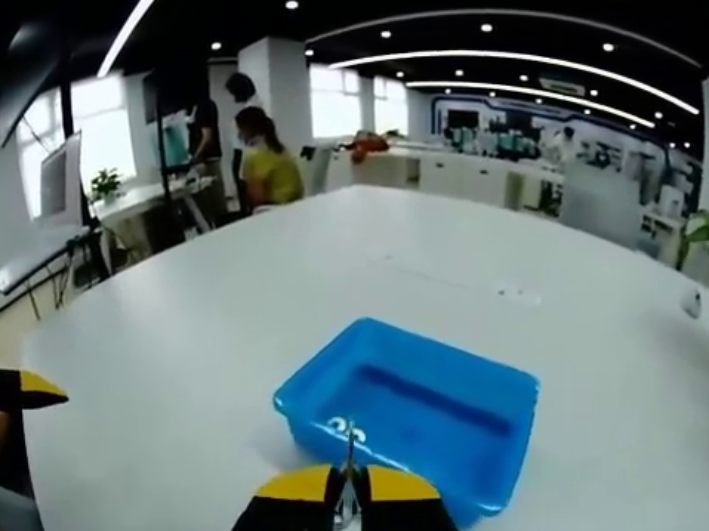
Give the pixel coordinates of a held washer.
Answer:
[339, 426]

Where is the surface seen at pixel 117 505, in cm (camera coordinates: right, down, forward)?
(-18.9, 17.8, 13.5)

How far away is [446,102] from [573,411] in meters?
6.665

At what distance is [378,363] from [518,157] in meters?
5.416

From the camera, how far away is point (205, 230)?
2149 mm

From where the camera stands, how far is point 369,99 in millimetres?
5597

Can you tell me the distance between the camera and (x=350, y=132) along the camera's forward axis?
564.1 centimetres

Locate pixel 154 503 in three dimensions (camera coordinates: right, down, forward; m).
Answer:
(-0.152, 0.172, 0.146)

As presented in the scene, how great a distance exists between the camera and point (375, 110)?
5659 millimetres

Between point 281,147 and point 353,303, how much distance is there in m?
1.611

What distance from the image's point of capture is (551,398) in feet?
0.781

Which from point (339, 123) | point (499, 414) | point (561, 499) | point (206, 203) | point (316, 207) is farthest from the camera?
point (339, 123)

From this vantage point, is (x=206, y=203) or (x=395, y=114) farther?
(x=395, y=114)

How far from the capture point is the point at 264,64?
328.2cm

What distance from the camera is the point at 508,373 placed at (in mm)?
209

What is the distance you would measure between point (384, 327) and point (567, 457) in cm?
20.2

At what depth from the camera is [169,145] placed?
1444mm

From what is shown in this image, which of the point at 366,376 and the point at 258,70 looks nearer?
the point at 366,376
